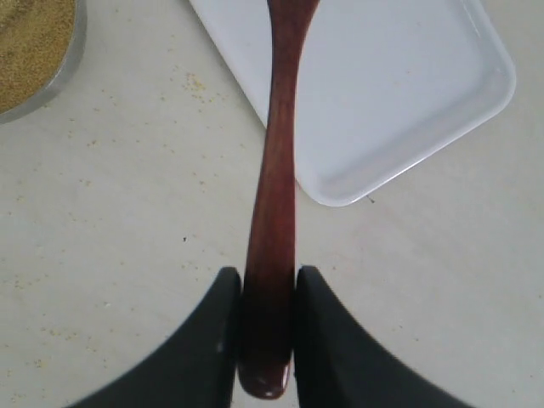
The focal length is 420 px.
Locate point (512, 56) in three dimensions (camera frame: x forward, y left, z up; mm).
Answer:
(348, -200, 107)

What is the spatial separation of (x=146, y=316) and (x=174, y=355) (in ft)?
0.884

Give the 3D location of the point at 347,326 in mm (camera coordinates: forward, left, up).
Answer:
(86, -16, -29)

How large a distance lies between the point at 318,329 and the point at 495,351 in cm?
33.8

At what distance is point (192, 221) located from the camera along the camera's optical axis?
1.063 feet

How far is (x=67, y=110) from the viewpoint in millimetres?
313

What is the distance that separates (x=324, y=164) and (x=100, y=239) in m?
0.180

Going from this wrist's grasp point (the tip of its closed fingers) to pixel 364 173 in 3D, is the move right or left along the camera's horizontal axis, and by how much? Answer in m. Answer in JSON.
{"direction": "right", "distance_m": 0.075}

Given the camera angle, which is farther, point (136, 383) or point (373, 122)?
point (373, 122)

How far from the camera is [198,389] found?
6.3 cm

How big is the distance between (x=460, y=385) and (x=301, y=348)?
31.9 cm

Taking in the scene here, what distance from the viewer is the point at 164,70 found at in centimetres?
32.0

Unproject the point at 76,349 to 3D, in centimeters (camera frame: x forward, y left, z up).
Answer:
(31.7, 14.5, -12.3)

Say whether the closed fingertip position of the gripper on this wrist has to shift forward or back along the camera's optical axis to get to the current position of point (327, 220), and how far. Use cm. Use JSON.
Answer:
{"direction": "forward", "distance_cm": 21.4}

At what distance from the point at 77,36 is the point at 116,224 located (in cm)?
13.6

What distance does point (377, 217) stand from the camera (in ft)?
1.111

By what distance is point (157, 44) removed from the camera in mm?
319

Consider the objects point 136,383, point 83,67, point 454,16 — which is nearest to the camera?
point 136,383

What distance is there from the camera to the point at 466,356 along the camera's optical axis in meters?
0.349

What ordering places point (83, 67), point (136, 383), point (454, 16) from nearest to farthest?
point (136, 383), point (83, 67), point (454, 16)

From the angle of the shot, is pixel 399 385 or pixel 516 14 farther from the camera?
pixel 516 14

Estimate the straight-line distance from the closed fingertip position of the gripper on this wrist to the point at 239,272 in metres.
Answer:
0.201

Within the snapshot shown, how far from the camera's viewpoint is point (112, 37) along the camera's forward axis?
1.034 ft

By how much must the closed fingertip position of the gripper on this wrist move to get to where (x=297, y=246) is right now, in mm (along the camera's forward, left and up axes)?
(212, -22, -16)

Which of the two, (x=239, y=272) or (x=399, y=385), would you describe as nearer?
(x=399, y=385)

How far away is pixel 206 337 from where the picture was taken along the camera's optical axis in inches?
3.16

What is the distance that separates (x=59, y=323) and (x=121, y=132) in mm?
150
